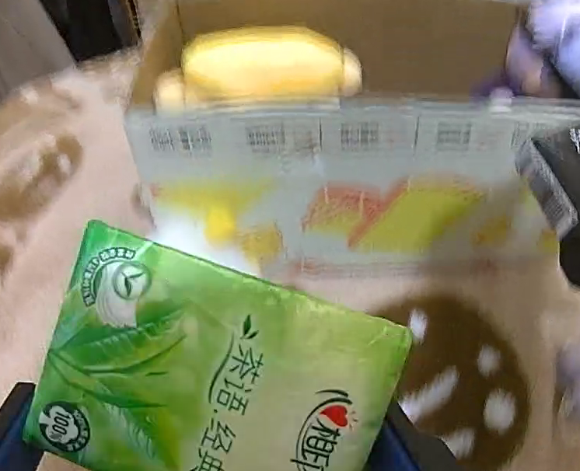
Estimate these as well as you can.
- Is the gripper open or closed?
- The gripper is partly open, with its jaws around the green pack.
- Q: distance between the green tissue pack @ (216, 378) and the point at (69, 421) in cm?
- approx 3.1 cm
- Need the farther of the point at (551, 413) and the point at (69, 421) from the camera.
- My answer is the point at (551, 413).
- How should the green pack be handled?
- Grip gently to avoid crushing it.
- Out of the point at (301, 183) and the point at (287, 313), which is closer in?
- The point at (287, 313) is the nearer one.
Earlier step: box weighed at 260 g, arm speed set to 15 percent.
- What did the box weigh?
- The box weighed 260 g.
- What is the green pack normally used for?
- It holds paper tissues for wiping hands, faces or small spills.
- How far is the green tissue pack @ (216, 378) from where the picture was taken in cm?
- It's about 8.7 cm away.
